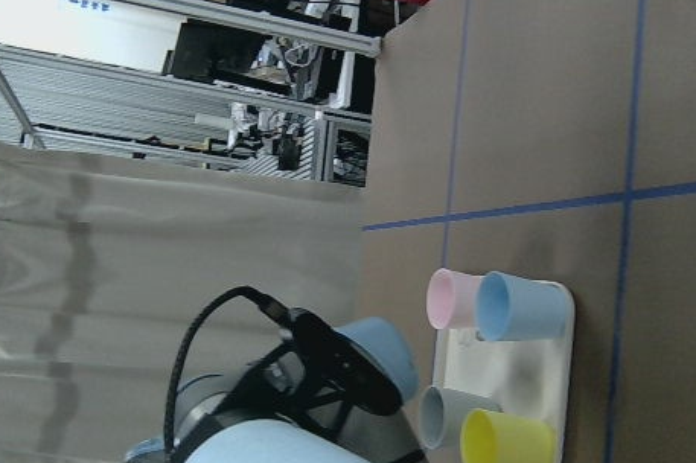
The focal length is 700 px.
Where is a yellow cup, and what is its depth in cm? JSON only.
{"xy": [501, 445], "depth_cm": 72.1}
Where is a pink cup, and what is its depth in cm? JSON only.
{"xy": [451, 293], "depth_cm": 85.6}
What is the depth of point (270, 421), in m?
0.405
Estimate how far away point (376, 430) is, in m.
0.500
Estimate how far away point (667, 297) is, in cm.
63.6
